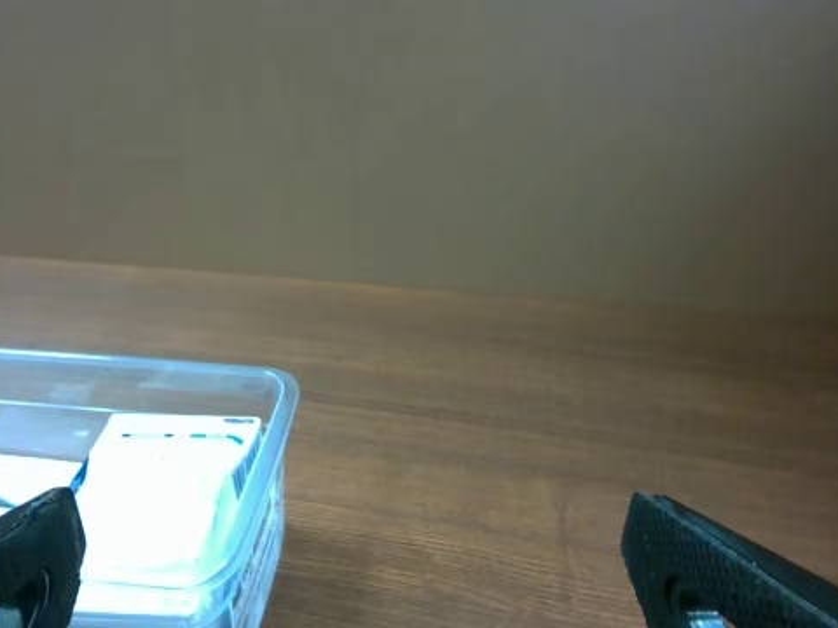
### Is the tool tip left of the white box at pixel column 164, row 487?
Nope

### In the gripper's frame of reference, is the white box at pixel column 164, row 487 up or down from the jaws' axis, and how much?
Down: 101 millimetres

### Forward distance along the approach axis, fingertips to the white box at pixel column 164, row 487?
120 millimetres

